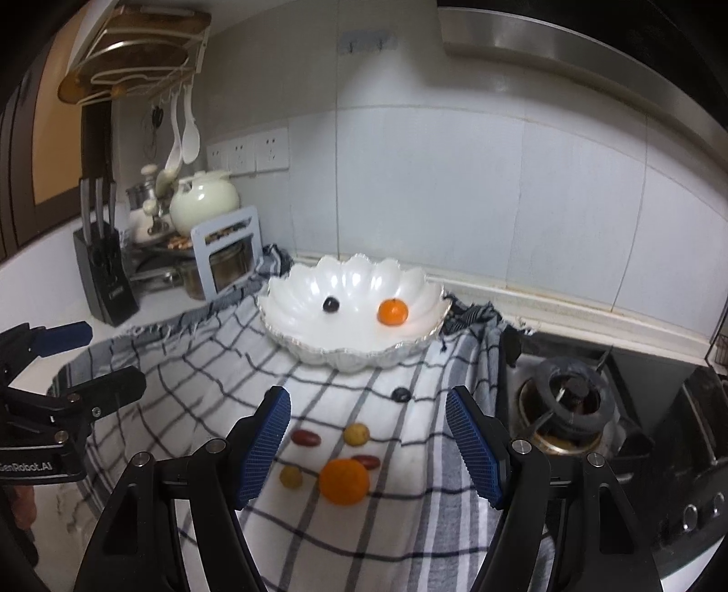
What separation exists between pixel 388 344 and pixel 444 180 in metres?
0.290

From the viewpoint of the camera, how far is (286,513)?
0.197 m

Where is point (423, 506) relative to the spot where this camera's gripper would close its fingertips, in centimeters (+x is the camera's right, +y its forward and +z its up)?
(4.7, 6.9, -13.0)

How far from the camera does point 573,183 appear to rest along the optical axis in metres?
0.344

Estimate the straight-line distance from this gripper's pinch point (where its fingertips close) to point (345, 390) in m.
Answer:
0.216

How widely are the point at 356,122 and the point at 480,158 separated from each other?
0.226 meters

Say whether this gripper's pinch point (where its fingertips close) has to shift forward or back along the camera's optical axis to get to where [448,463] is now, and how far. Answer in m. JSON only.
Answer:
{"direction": "forward", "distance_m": 0.106}

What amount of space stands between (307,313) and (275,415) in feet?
1.237

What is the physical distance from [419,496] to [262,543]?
14.9 centimetres

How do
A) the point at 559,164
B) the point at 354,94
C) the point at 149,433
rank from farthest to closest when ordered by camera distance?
the point at 354,94
the point at 559,164
the point at 149,433

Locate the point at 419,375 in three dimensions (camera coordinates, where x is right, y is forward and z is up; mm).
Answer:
(66, 351, -79)

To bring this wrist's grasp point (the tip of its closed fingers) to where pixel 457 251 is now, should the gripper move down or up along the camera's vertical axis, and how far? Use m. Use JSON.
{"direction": "up", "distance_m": 0.149}

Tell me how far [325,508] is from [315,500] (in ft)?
0.041

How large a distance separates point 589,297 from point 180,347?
2.450ft

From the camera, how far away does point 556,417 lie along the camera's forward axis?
22.6 centimetres

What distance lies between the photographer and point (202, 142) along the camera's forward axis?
52.2 cm

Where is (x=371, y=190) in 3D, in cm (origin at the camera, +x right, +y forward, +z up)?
(0.5, 48.1, 22.5)

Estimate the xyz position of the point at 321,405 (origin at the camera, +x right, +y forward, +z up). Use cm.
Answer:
(-5.5, 31.3, -10.8)

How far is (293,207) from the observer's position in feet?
1.798

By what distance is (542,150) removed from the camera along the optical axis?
33.8cm

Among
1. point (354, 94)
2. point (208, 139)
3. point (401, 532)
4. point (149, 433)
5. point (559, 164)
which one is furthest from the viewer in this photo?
point (208, 139)

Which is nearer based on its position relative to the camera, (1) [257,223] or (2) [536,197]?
(2) [536,197]

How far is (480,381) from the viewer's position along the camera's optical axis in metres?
0.295

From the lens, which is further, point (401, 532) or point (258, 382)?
point (258, 382)

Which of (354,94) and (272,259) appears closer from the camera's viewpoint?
(354,94)

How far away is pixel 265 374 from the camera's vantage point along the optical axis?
35.3cm

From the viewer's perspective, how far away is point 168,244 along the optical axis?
1.542ft
